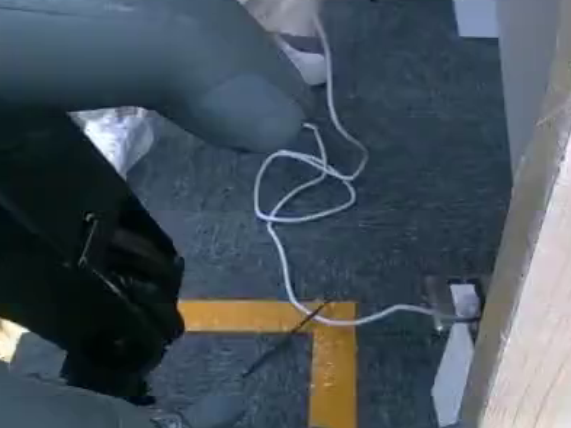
please estimate depth for the surface at (362, 303)
1075 millimetres
Is the surface at (465, 108) or is the surface at (336, 267) the farther one from the camera?
the surface at (465, 108)
What's the depth to the surface at (316, 357)?
983 millimetres
How do the surface at (22, 186) and the surface at (426, 245) compare, which is closer to the camera?
the surface at (22, 186)
